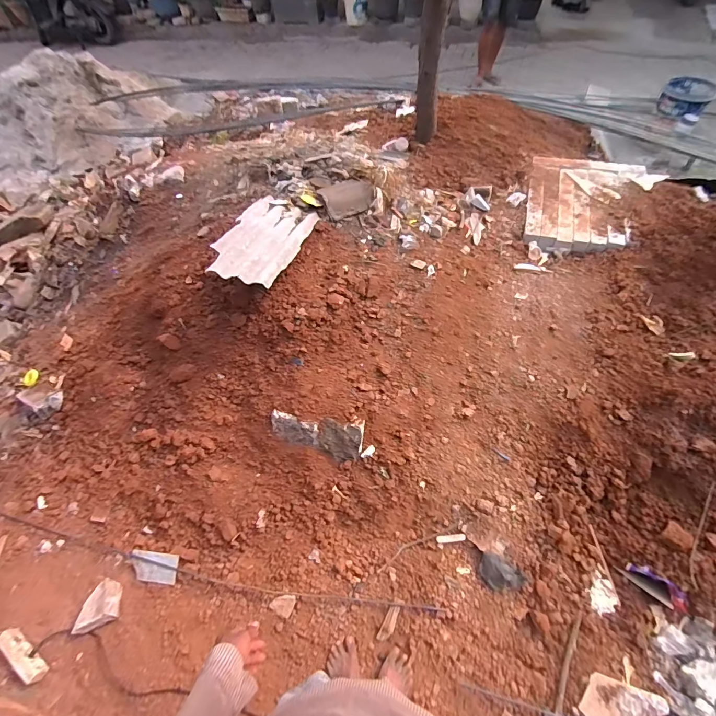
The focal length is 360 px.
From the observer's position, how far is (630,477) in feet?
4.145

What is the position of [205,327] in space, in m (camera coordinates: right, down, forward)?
(-0.632, -0.126, 1.506)

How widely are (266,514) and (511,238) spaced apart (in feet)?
5.527

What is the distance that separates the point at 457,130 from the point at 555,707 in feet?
8.108

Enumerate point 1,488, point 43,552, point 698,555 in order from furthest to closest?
1. point 1,488
2. point 43,552
3. point 698,555

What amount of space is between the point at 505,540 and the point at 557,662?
0.354 meters

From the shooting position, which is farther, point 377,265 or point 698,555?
point 377,265

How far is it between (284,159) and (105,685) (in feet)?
7.179

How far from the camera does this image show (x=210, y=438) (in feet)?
4.824

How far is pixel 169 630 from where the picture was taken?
1.266 meters

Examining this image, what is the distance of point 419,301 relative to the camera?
5.193 feet

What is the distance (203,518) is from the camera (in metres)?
1.391

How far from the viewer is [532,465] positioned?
1373mm

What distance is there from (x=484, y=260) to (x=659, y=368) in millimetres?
818

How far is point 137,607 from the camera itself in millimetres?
1317

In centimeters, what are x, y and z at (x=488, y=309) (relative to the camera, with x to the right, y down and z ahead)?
(57.1, -21.2, 159.5)

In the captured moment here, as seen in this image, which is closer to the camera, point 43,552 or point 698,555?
point 698,555

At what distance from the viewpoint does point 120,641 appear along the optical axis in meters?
1.259

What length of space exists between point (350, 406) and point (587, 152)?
2.221 meters

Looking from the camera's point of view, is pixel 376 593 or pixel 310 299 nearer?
pixel 376 593

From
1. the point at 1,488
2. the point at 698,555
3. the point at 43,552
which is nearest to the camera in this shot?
the point at 698,555

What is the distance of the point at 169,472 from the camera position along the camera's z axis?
1.456 meters

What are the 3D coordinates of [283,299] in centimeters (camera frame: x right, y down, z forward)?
(-30.2, -23.9, 147.7)
